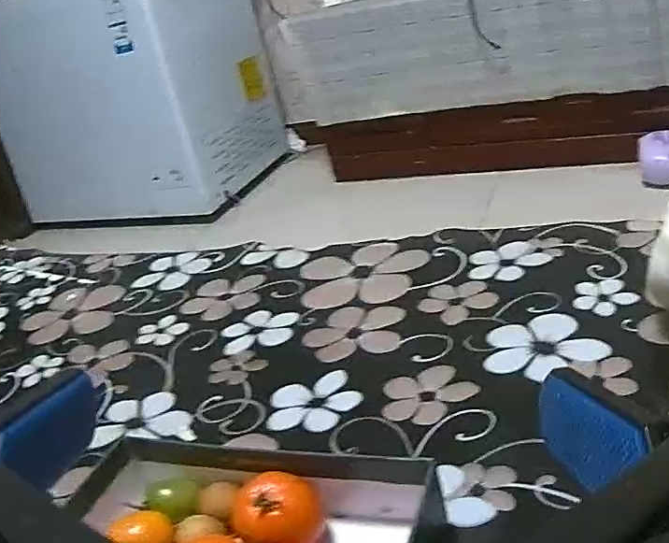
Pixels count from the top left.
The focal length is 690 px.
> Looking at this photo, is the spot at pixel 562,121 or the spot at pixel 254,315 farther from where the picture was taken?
I'd go with the spot at pixel 562,121.
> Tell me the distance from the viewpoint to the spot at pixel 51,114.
Somewhere near 2.01 m.
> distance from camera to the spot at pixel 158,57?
About 1.77 m from the camera.
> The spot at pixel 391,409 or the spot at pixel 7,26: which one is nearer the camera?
Closer: the spot at pixel 391,409
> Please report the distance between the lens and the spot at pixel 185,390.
That's 0.46 m.
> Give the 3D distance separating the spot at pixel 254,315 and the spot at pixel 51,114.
1.78 m
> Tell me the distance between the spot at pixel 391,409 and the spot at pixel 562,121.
About 1.46 m.
